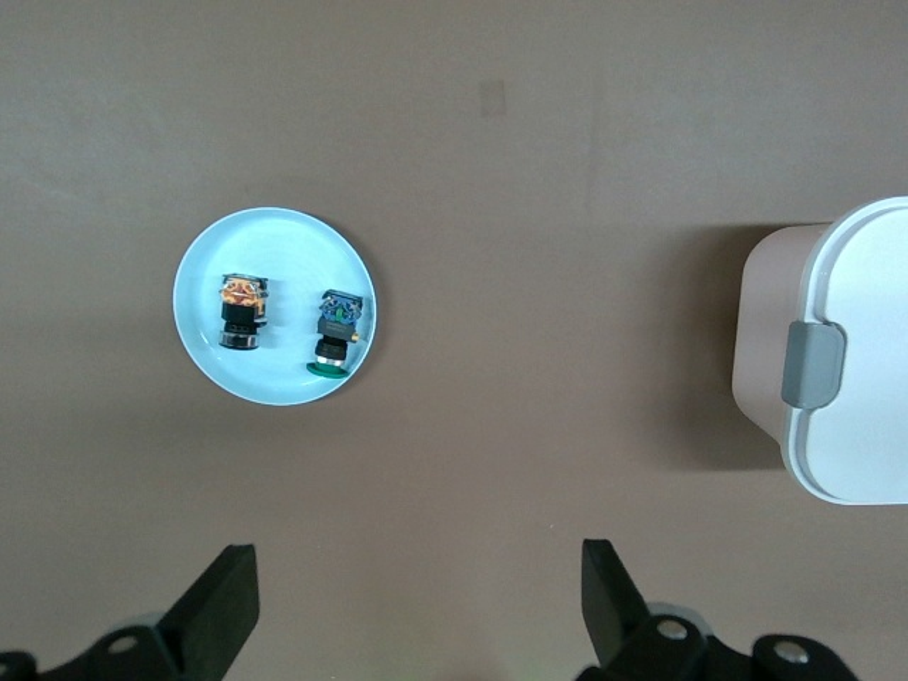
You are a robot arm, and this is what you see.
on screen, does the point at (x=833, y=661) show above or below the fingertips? Below
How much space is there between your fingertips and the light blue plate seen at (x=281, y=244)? Approximately 411 mm
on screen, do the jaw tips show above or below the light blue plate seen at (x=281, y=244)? Below
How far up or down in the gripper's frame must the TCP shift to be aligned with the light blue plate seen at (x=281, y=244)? 126 mm up
